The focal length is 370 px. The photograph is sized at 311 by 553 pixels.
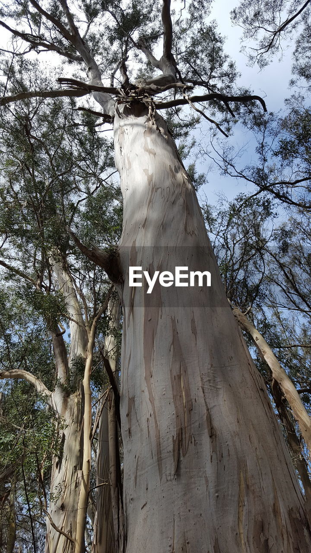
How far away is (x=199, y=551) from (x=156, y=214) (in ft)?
4.21

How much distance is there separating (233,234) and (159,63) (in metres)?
2.93

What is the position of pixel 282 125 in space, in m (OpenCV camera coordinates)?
(2.19, -2.61, 6.29)

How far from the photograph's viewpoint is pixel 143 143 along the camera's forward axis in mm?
2303

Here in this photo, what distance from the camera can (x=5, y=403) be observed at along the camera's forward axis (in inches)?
183

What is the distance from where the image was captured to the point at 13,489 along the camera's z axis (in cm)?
357

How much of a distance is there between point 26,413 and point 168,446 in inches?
121

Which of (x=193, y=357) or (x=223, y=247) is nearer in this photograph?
(x=193, y=357)

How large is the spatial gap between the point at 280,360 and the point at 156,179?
155 inches

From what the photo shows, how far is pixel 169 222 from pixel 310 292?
5.37 m

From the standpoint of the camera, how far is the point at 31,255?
180 inches

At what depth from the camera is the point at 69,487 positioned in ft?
10.9

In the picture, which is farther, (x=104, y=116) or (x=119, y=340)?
(x=119, y=340)

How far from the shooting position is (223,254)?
549 centimetres

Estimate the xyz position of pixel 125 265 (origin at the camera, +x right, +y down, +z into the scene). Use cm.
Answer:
(-13, -5, 156)

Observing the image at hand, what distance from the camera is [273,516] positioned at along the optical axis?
31.5 inches

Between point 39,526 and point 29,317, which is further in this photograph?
point 39,526

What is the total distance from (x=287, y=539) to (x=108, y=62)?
8.00m

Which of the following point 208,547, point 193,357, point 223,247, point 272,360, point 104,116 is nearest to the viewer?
point 208,547

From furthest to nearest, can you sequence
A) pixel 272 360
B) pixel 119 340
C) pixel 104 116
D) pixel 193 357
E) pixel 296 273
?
pixel 296 273, pixel 119 340, pixel 104 116, pixel 272 360, pixel 193 357

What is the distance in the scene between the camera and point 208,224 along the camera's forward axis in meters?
5.54

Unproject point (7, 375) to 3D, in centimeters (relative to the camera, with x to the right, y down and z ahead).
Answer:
(-160, 107, 393)

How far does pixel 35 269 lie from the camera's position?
430 cm
